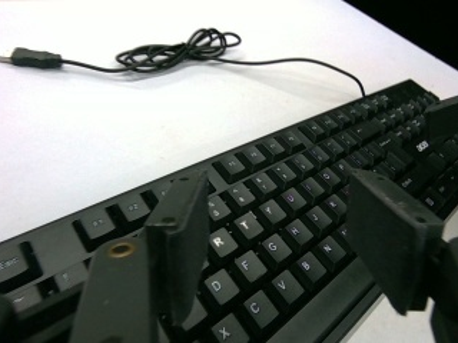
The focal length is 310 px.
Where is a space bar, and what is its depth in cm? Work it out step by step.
Location: (311, 325)
Endpoints: (314, 299), (336, 323)
Apparent span = sqrt((336 - 314)**2 + (323 - 299)**2) = 33 px
Real span ~ 1.6 cm
Distance = focal length * real span / apparent span = 310 * 1.6 / 33 = 15.0 cm
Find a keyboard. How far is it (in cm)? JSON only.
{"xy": [289, 290], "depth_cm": 15.7}
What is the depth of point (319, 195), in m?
0.20
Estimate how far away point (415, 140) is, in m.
0.29
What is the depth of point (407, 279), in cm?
7.3
